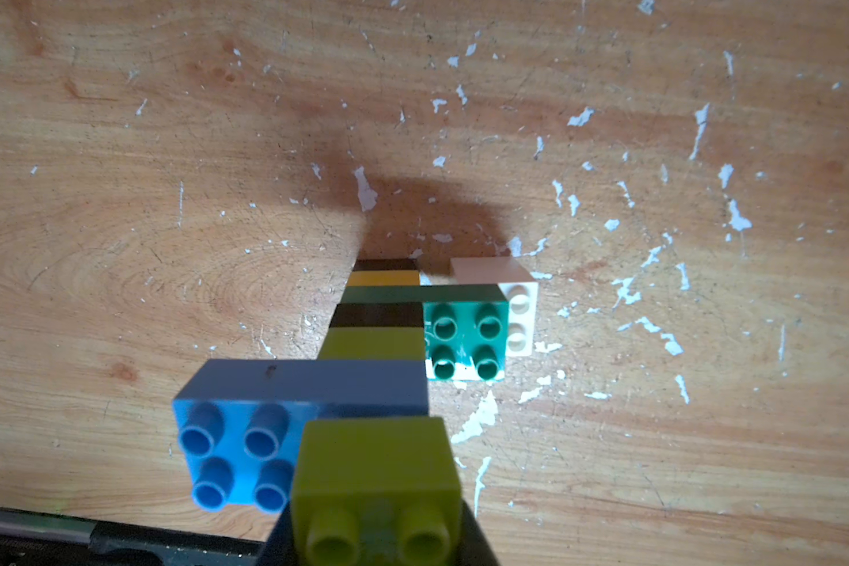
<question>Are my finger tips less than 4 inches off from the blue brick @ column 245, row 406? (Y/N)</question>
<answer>Y</answer>
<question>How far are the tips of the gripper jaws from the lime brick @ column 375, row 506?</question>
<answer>1.5 inches in a straight line.</answer>
